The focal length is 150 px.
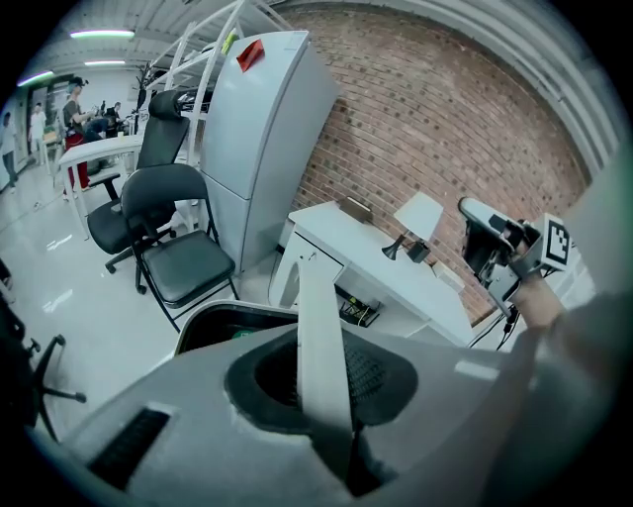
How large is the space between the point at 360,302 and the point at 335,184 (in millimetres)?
1091

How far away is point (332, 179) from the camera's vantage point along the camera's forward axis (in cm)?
109.1

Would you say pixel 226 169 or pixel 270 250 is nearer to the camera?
pixel 226 169

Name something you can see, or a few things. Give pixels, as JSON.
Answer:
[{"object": "container", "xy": [223, 322]}]

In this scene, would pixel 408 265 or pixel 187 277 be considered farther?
pixel 408 265

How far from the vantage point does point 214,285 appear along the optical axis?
2.047ft

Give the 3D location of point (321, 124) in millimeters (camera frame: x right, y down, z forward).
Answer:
(35, -855, 851)

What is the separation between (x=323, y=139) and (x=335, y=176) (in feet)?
1.01

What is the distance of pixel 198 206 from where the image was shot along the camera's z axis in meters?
0.95

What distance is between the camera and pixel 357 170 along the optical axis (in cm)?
99.2

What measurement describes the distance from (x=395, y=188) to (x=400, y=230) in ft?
1.00

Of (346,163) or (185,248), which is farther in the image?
(346,163)

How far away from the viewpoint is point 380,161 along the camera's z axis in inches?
35.49

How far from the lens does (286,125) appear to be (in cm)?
62.2

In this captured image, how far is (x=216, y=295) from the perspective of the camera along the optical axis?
3.039 feet

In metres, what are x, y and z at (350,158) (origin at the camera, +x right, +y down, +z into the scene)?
(0.245, -0.651, 0.974)

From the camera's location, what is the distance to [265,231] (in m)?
1.12

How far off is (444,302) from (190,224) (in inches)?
72.99
